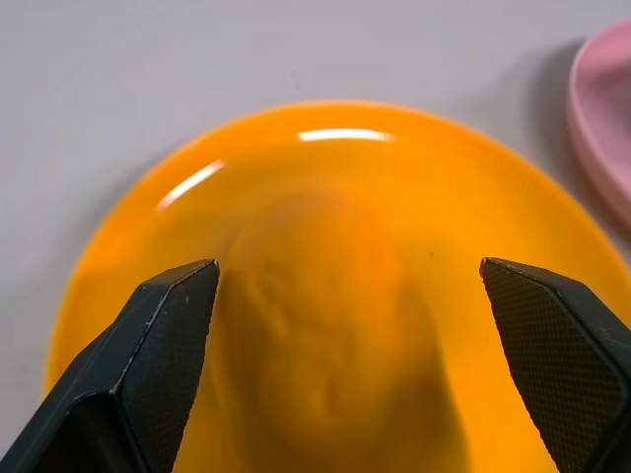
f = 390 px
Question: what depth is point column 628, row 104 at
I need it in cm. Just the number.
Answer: 19.7

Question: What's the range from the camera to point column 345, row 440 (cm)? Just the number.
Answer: 8.0

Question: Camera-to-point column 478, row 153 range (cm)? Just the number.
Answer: 16.7

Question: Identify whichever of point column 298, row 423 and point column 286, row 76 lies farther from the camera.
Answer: point column 286, row 76

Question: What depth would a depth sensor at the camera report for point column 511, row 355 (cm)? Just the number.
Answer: 9.0

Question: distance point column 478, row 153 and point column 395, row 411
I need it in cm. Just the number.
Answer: 12.3

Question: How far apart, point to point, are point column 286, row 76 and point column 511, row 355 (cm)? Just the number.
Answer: 17.5

